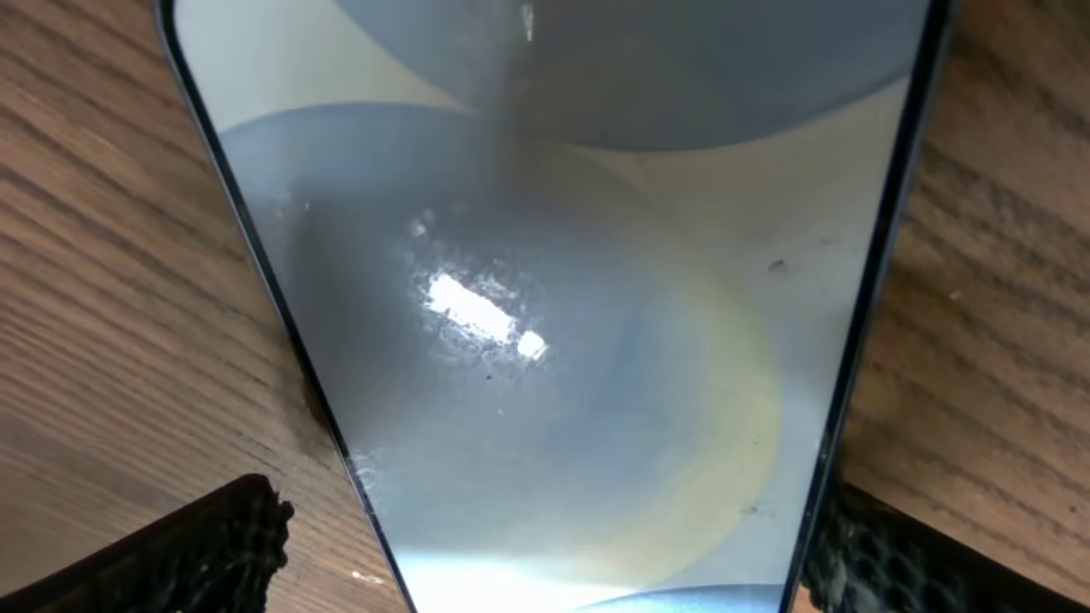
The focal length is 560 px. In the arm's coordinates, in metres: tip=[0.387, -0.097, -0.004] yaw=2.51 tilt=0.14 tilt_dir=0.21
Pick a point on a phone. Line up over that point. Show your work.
Phone: at (566, 189)
Where the gripper would land: (540, 503)
Offset right in the picture ≈ 0.002 m
Offset up in the picture ≈ 0.058 m
Picture right, in the arm's axes = (cos(yaw), sin(yaw)) = (cos(2.51), sin(2.51)) = (-0.807, 0.590)
Picture up, in the arm's axes = (-sin(yaw), cos(yaw)) = (-0.590, -0.807)
Move = offset right × picture right + offset up × picture up = 0.002 × (-0.807, 0.590) + 0.058 × (-0.590, -0.807) = (-0.036, -0.046) m
Target = tip + move = (0.387, -0.097) + (-0.036, -0.046) = (0.351, -0.143) m
Length of the move = √((-0.036)² + (-0.046)²) = 0.058 m
Already lined up (within 0.02 m)? 0.058 ≥ 0.02, so no
